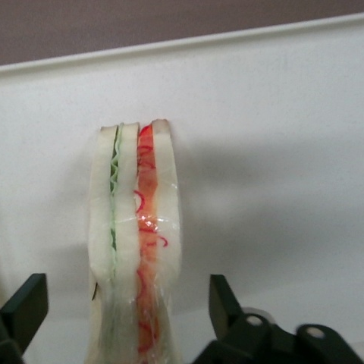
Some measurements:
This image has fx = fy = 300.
if the hand moves 4 centimetres straight ahead, does it still fall short of the tray at column 272, row 114
Answer yes or no.
Answer:
yes
State whether the tray at column 272, row 114 appears left or right of the gripper.
Answer:
To reach the tray at column 272, row 114, the hand has to go right.
In the tool frame, what's the up-or-down component of the offset to the sandwich at column 135, row 228 from the tool axis (centimetres)?
Answer:
In end-effector coordinates, the vertical delta from the gripper's pointing axis to the sandwich at column 135, row 228 is 3.3 centimetres up.
Tell me the sideways distance I'd have to cover to line up with the sandwich at column 135, row 228. [centimetres]
Answer:
With respect to the gripper tips, the lateral displacement of the sandwich at column 135, row 228 is 0.4 centimetres right.
